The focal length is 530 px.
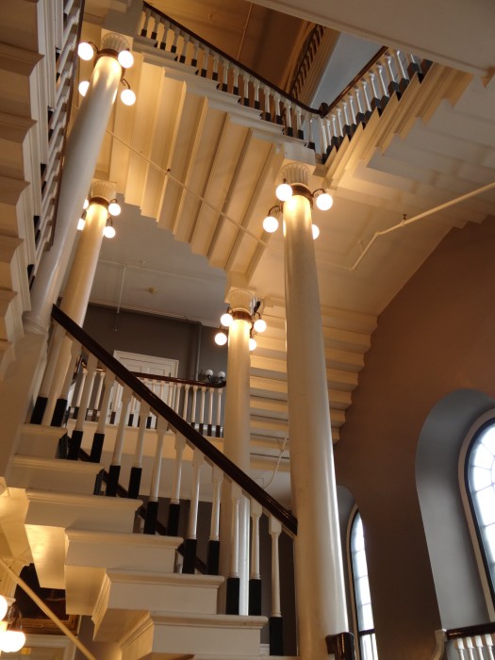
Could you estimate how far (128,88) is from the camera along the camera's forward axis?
5.31 metres

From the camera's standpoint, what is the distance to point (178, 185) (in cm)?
659

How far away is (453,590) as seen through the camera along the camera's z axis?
540cm

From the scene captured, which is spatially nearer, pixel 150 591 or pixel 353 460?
pixel 150 591

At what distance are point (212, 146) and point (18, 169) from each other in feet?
12.8

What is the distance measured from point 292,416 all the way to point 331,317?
12.7ft

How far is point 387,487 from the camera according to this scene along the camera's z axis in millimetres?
6465

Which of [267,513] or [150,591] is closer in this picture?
[150,591]

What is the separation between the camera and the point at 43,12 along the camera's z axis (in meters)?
2.14

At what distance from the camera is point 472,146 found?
521 cm

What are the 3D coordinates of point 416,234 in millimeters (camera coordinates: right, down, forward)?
(2055, -1165, 6465)

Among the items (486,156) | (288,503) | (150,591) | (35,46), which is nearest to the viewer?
(35,46)

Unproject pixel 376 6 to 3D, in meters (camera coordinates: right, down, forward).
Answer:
(0.81, -2.02, 3.31)

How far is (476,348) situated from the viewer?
5480 millimetres

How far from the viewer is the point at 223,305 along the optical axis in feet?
37.6

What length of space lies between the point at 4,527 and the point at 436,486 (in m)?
4.50

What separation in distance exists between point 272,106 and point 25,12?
533 cm

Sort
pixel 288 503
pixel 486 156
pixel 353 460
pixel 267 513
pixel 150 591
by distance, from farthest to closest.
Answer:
1. pixel 288 503
2. pixel 353 460
3. pixel 486 156
4. pixel 267 513
5. pixel 150 591

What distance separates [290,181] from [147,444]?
3897mm

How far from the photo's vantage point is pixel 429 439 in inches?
239

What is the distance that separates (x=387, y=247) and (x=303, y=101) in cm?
371

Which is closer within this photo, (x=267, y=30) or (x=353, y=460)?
(x=353, y=460)

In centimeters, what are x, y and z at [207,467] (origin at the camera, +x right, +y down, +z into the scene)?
(-56, 192, 745)
